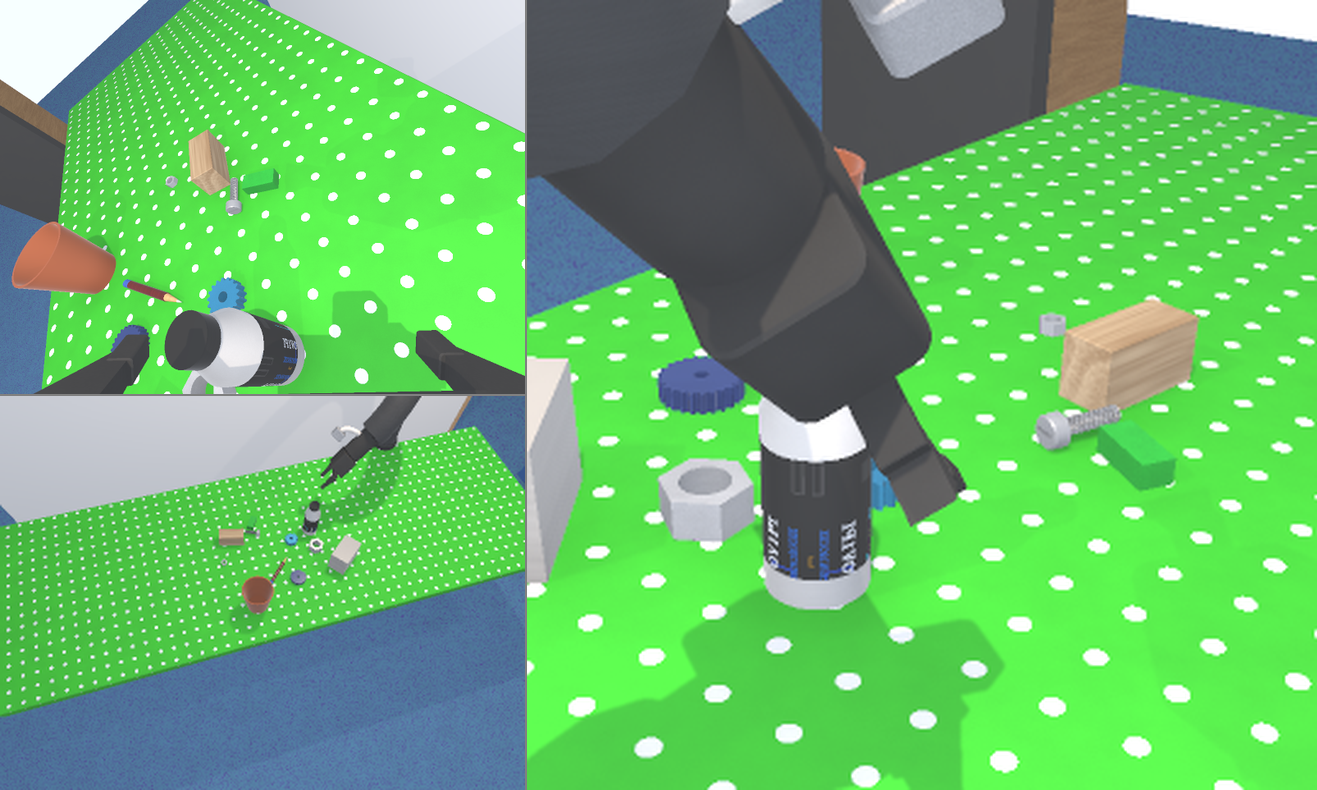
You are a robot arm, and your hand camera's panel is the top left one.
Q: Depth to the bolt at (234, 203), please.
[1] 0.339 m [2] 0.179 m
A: 1
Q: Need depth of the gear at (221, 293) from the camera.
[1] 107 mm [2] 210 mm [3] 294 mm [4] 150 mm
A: 3
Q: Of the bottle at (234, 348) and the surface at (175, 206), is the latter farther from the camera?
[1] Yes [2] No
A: 1
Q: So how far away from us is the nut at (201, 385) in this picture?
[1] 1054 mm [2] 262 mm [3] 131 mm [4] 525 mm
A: 2
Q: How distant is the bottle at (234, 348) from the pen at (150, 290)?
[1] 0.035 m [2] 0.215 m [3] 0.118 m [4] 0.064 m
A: 2
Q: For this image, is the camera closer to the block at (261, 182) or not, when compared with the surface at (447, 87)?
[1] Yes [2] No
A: 1
